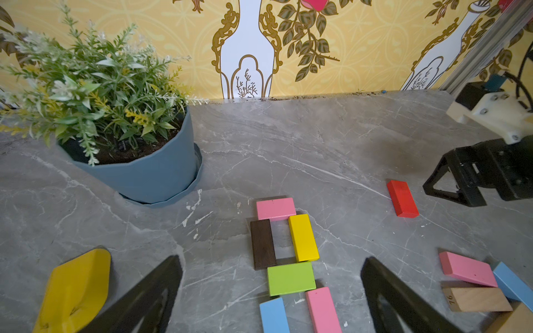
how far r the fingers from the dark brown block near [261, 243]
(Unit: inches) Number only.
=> 6.9
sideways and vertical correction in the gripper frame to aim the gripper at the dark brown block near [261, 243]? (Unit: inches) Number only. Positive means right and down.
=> [-0.3, 4.9]
